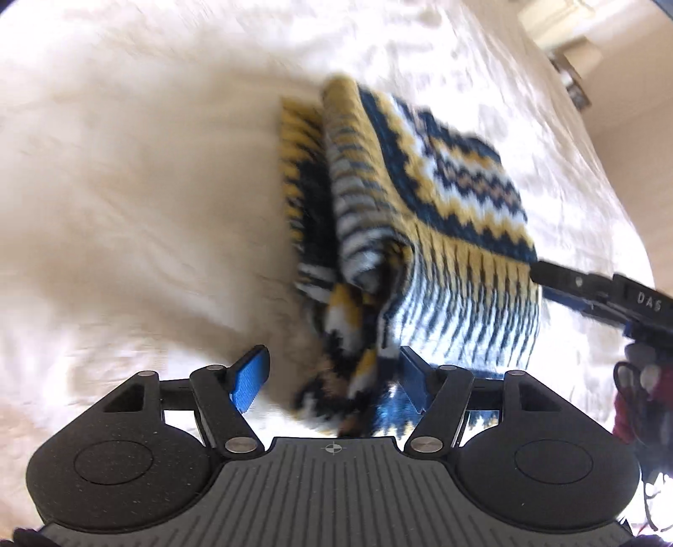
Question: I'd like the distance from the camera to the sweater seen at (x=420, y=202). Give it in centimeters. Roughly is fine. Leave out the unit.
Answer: 17

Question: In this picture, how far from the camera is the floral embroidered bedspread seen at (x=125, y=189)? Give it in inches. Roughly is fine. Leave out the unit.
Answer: 5

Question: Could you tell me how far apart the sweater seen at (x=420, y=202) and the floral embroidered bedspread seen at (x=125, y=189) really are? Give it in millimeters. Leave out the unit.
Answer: 163

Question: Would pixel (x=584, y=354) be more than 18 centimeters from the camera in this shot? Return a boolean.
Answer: true

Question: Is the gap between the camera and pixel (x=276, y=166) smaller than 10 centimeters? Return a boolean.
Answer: false

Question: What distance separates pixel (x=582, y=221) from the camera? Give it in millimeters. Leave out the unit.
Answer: 387

